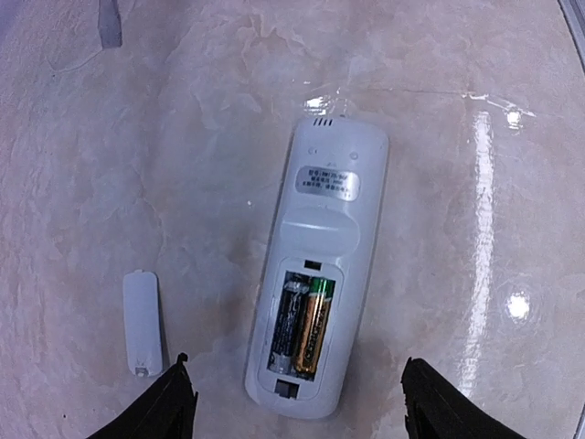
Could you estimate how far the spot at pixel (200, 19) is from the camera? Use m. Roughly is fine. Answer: 0.20m
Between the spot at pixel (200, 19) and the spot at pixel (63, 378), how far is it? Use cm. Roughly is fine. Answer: 29cm
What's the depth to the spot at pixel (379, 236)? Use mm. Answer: 149mm
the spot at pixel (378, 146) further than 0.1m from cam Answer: Yes
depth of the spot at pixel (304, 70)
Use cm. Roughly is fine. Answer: 17cm
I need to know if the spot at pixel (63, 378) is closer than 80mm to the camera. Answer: No
